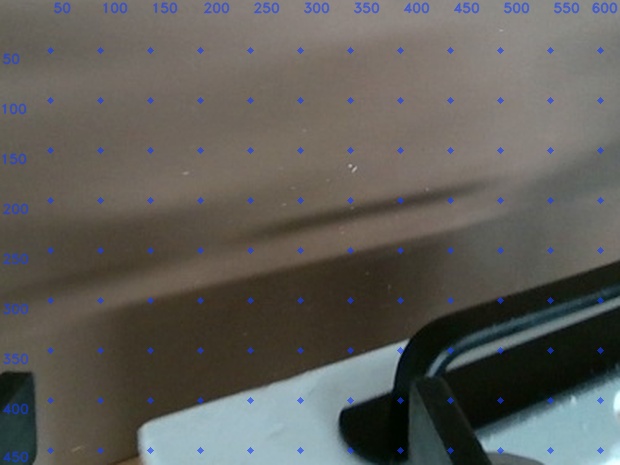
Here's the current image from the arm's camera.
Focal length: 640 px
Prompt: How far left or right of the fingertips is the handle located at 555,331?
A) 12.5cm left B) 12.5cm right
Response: B

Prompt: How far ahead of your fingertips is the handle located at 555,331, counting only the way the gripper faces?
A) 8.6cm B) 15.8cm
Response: A

